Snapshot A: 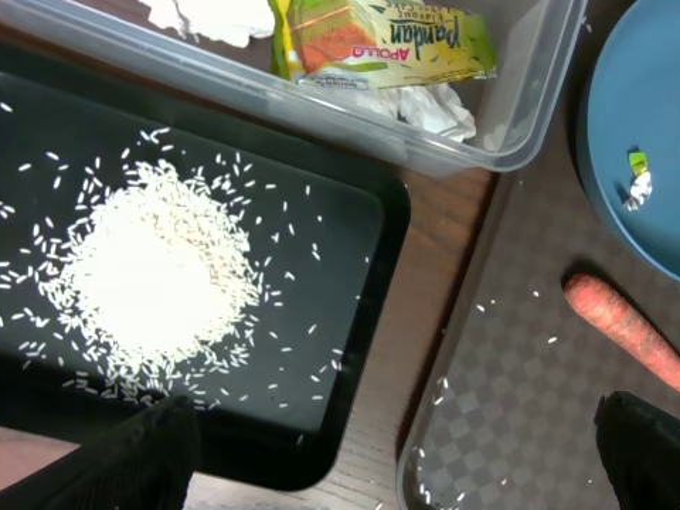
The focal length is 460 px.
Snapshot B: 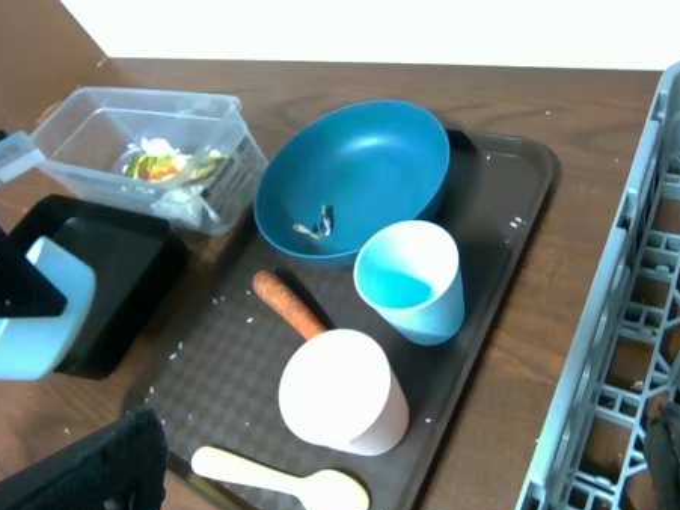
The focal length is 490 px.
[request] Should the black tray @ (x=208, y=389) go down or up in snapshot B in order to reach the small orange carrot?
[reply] up
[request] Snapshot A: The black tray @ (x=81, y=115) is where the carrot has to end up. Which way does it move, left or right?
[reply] left
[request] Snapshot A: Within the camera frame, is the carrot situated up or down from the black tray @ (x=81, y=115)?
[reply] down
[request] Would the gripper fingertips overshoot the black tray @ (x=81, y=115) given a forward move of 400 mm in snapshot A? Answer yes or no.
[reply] yes
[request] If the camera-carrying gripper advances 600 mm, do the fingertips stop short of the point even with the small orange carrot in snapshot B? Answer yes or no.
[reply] no
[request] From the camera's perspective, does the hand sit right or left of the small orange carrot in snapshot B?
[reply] right
